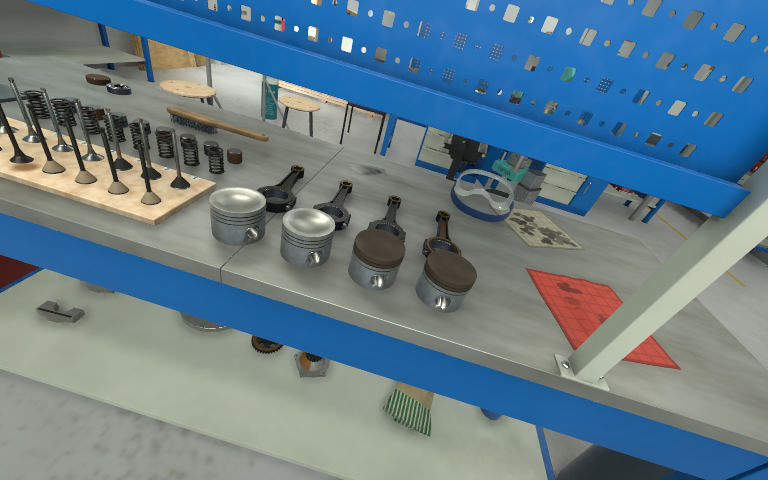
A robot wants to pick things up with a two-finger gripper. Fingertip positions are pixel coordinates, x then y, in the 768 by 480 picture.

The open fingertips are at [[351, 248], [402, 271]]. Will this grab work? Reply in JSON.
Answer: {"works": true}

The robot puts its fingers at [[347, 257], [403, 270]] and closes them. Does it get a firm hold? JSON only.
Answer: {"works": true}

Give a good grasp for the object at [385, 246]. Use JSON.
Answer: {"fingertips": [[348, 251], [402, 268]]}

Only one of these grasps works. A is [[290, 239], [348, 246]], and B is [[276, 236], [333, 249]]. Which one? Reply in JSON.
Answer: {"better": "B", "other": "finger_hits_object"}

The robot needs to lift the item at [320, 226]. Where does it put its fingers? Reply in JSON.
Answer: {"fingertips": [[277, 234], [335, 242]]}

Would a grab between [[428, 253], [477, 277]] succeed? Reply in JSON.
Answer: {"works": false, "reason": "slips"}

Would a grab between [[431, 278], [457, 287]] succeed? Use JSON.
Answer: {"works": false, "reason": "too_narrow"}

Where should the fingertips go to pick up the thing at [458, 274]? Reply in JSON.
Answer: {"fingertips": [[418, 269], [470, 295]]}

